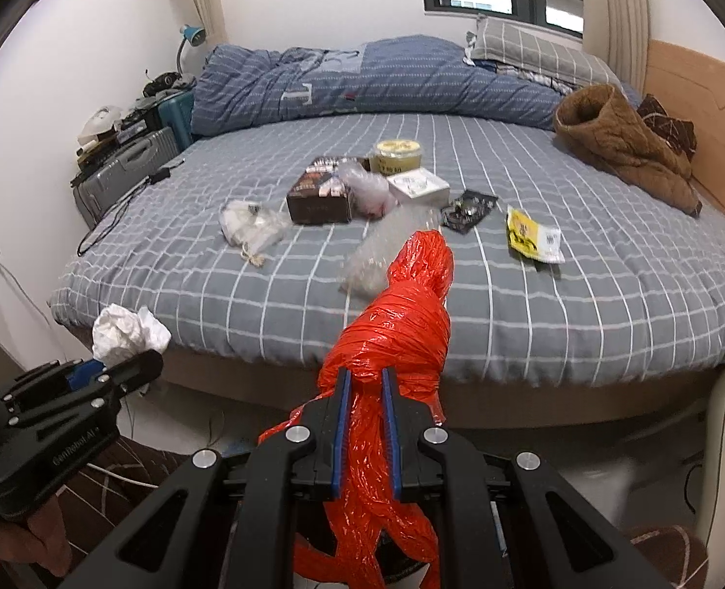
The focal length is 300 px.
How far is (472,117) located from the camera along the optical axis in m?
0.888

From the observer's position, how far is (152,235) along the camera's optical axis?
458mm

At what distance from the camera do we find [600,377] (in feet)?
0.842

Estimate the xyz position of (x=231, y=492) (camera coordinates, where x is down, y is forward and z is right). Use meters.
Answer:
(0.051, 0.060, -0.034)

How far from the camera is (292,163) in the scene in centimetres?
63.1

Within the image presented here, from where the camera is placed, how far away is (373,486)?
0.101m

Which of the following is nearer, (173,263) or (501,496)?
(501,496)

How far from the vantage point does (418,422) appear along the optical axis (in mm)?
84

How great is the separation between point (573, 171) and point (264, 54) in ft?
4.020

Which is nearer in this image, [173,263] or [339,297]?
[339,297]

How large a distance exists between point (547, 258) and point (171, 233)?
58.7 centimetres

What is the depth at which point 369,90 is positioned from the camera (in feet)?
2.843

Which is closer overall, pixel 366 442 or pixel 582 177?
pixel 366 442

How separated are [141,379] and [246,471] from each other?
0.394ft

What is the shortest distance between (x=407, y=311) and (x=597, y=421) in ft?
1.758

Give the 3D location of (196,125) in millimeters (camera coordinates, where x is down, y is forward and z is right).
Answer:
(-698, 954, -684)

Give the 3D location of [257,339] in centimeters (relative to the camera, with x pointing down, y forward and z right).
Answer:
(5.0, 32.3, -11.9)

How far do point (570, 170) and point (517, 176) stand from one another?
196mm

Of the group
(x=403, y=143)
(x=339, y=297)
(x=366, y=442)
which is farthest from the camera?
(x=403, y=143)

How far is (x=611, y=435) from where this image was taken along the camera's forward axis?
0.558m

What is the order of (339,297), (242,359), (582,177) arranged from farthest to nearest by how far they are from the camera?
(582,177) → (242,359) → (339,297)

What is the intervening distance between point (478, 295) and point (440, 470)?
0.254 meters

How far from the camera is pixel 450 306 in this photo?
292mm
